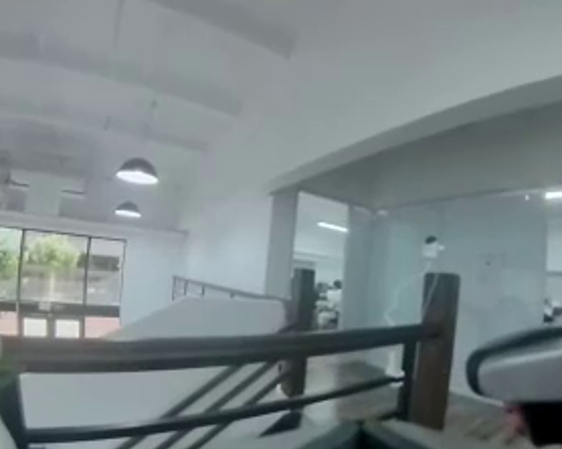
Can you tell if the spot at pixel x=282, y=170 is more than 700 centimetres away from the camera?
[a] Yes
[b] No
[b]

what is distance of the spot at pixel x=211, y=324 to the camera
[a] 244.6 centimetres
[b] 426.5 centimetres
[a]

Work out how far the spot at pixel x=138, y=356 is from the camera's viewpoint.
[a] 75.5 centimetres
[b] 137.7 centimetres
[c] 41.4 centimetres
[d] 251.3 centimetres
[a]

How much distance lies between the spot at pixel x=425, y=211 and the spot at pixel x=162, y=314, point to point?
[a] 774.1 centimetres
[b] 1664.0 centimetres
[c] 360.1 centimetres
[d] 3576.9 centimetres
[c]

